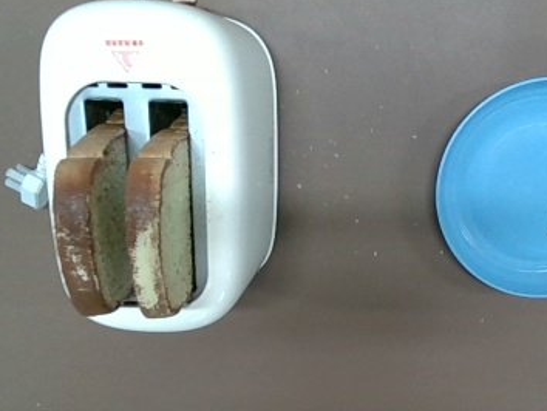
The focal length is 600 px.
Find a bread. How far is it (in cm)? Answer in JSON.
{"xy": [88, 180], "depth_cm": 33.0}
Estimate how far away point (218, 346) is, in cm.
59.9
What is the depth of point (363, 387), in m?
0.610
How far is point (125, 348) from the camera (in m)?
0.599
